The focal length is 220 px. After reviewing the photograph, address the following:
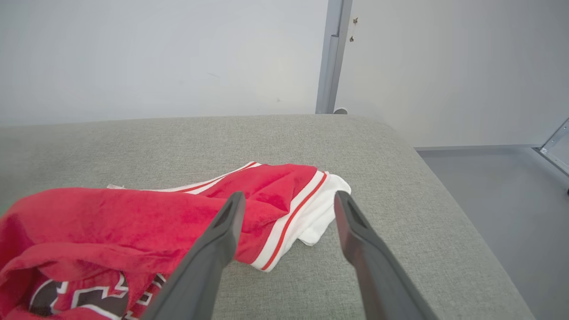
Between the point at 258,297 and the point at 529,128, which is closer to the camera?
the point at 258,297

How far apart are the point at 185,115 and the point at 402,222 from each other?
0.537m

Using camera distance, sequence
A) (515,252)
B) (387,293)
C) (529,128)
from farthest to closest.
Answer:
(529,128)
(515,252)
(387,293)

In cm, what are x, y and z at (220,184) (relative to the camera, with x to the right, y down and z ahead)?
(-7.1, 0.8, 24.5)

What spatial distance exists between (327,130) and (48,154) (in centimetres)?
41.4

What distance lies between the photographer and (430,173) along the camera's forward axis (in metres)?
0.312

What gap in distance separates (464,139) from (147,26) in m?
1.027

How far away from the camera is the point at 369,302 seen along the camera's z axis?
0.217 feet

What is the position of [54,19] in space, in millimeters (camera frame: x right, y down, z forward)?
(-444, -303, 393)

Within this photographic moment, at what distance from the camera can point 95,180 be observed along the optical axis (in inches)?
10.16

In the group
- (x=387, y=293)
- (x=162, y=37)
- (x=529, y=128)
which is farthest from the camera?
(x=529, y=128)

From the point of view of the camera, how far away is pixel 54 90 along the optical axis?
1.578 ft

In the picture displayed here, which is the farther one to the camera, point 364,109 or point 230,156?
point 364,109

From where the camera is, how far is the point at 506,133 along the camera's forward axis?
2.634 ft

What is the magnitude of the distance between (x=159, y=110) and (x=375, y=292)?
0.619 m

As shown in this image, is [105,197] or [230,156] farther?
[230,156]

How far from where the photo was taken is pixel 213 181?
260mm

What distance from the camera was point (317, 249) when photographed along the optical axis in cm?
21.2

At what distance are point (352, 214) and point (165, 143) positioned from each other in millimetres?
315

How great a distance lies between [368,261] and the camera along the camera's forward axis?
0.070 m

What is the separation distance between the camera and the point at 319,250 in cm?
21.2

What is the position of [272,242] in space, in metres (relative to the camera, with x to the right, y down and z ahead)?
(-0.011, 0.056, 0.188)

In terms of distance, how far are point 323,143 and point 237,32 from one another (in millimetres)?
312
